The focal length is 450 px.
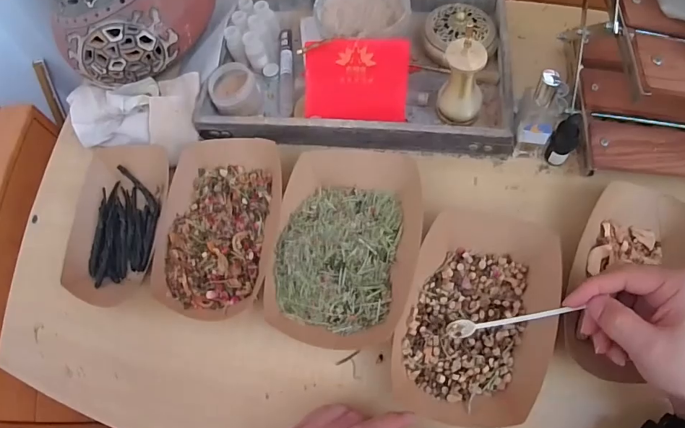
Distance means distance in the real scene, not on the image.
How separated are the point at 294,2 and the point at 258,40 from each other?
0.087 m

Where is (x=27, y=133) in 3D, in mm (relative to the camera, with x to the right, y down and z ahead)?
(-578, -128, 656)

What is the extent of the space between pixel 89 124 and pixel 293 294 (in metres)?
0.324

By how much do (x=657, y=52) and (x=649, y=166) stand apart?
0.134 metres

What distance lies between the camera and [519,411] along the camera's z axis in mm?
288

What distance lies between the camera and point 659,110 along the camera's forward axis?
348 mm

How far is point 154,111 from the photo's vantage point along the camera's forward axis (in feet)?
1.478

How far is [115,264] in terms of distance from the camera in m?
0.414

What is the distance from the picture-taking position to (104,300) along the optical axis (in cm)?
40.5

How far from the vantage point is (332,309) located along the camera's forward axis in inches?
14.23

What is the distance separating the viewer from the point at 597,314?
26.8 centimetres

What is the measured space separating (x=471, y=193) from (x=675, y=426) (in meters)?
0.273

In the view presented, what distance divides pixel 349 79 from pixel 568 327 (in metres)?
0.288

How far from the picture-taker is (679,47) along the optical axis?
235 mm

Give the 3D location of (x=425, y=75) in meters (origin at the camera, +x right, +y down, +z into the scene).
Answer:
(0.084, -0.140, 0.434)

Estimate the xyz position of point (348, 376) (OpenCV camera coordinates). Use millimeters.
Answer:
(3, 137, 359)

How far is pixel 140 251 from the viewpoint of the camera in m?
0.417
